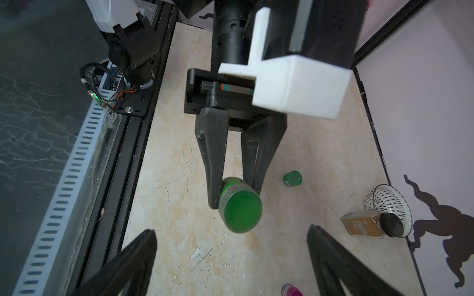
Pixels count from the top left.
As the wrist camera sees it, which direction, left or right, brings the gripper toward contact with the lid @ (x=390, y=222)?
right
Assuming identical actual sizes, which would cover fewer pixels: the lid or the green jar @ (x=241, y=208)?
the lid
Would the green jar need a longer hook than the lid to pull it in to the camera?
no
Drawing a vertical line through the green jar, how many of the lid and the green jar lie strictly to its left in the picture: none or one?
none
